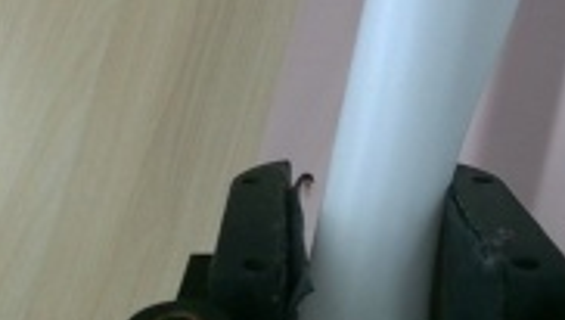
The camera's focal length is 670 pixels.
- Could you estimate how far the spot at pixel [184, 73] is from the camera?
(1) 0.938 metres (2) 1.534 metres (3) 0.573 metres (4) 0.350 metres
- (4)
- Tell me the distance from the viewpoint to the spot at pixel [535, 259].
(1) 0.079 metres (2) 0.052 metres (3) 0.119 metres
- (1)
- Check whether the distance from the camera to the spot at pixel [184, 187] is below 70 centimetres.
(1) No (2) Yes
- (2)
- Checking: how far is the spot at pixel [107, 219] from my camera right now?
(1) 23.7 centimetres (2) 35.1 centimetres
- (2)
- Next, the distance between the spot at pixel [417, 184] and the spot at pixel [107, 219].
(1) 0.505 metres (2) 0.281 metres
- (2)
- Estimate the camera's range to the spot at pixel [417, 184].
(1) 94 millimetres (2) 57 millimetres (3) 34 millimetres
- (1)
